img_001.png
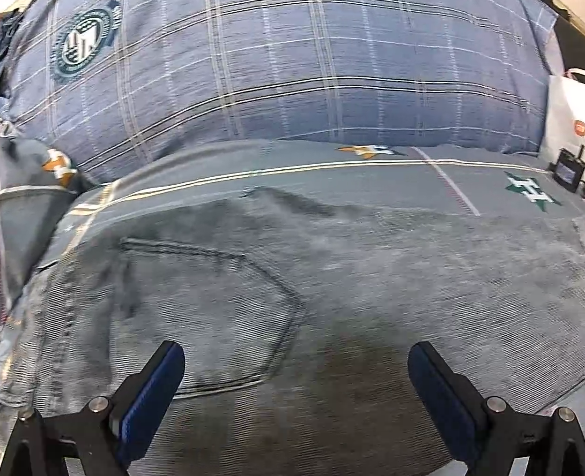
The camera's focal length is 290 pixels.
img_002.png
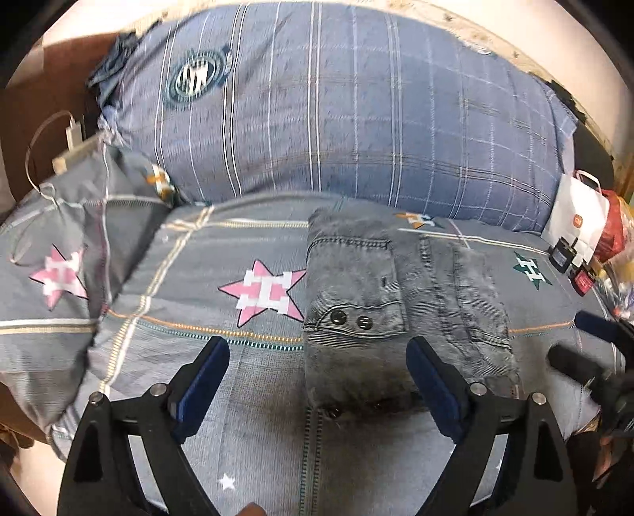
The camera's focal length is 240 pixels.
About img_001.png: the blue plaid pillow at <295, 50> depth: 14.5 inches
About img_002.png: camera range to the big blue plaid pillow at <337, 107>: 14.1 inches
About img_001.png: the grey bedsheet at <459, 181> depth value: 12.3 inches
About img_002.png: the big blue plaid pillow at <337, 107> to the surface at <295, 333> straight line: 14.8 inches
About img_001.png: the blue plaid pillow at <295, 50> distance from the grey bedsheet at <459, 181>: 11.7 inches
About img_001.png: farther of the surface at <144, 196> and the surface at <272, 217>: the surface at <144, 196>
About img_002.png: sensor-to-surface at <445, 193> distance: 17.2 inches
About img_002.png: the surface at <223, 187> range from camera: 16.9 inches
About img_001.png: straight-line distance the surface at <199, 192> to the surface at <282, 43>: 10.2 inches
